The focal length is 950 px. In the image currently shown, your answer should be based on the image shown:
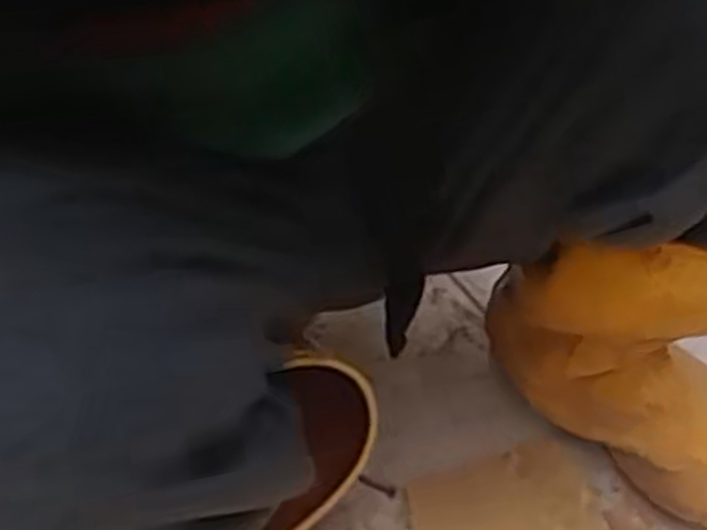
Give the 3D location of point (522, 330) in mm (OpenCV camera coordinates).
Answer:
(100, 39, 549)

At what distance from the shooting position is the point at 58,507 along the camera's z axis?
0.663ft

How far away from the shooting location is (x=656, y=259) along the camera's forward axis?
35.2 cm

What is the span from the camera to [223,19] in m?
0.350

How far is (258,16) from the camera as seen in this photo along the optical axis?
0.351 metres

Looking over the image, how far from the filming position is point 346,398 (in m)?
0.347

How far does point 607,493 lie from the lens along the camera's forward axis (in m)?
0.595

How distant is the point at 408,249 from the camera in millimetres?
459

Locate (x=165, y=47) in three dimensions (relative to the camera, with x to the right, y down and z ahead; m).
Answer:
(-0.063, -0.076, 0.350)

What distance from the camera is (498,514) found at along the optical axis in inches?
22.67

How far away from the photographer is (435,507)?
0.583 meters
